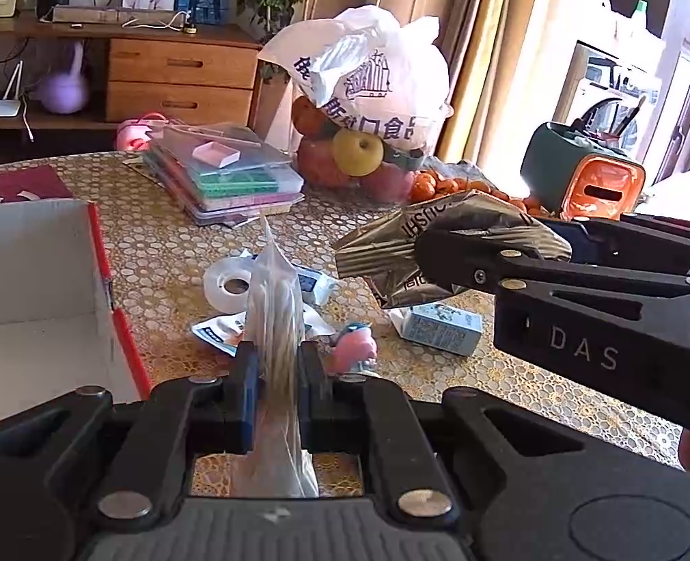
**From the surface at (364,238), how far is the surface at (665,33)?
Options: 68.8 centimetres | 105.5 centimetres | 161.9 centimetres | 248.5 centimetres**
248.5 centimetres

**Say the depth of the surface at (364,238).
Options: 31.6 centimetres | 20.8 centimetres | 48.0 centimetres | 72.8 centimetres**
20.8 centimetres

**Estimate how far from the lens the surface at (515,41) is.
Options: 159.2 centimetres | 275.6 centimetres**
159.2 centimetres

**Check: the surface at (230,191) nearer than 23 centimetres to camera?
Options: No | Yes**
No

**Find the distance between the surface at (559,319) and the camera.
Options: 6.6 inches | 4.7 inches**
4.7 inches

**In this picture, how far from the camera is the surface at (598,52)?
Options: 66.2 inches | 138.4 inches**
66.2 inches

